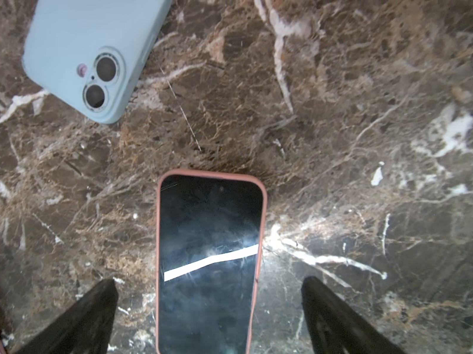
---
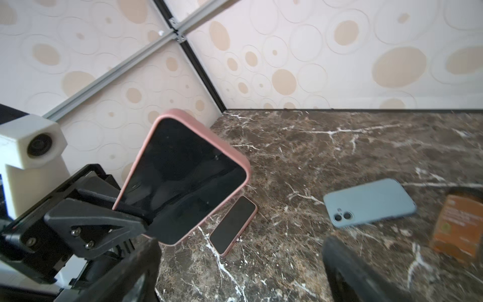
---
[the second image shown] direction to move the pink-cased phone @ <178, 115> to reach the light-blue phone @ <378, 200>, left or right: right
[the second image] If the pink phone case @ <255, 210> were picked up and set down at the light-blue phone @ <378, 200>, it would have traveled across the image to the right.
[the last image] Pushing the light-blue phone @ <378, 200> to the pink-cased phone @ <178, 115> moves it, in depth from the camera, closer
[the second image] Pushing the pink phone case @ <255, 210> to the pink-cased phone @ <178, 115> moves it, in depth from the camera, closer
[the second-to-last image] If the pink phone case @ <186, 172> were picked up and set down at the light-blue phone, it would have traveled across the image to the left.
